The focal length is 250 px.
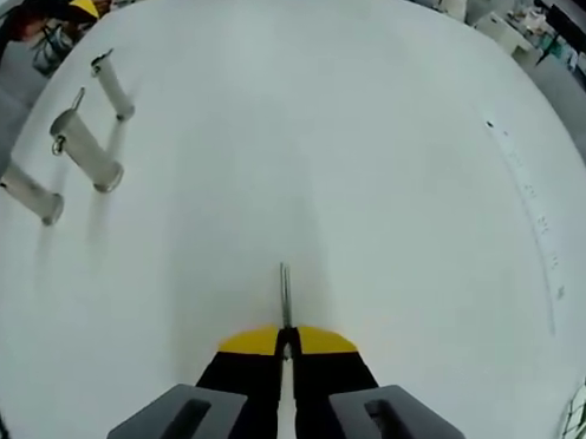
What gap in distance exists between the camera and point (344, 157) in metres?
0.17

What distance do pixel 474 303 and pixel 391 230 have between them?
8.7 centimetres

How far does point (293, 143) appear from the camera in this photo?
16.9cm

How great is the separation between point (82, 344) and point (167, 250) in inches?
3.51

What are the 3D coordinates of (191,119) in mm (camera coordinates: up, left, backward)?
(76, 76, -170)

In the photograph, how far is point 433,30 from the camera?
13.29 inches

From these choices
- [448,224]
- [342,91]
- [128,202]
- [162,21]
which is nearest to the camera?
[128,202]

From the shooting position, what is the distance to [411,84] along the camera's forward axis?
0.22m

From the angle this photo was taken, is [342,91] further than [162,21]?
No

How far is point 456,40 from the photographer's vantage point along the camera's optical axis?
0.35 m

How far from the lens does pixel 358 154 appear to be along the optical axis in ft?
0.56

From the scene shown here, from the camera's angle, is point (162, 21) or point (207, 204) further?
point (162, 21)

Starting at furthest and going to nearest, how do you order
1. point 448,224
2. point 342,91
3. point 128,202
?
point 342,91 > point 448,224 > point 128,202

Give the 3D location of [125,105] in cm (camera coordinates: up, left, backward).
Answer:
(9.2, 13.3, -15.3)

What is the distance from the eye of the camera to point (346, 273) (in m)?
0.14

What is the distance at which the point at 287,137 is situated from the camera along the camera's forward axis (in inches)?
6.72

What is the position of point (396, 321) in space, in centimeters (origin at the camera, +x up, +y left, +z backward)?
(-6.0, -6.1, -13.0)

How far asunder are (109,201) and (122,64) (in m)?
0.20

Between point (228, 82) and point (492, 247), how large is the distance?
0.26 m

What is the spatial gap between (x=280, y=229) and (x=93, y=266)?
0.12m

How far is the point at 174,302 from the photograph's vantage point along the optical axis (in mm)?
121

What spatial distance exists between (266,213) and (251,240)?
0.062ft

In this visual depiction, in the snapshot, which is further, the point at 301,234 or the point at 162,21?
the point at 162,21
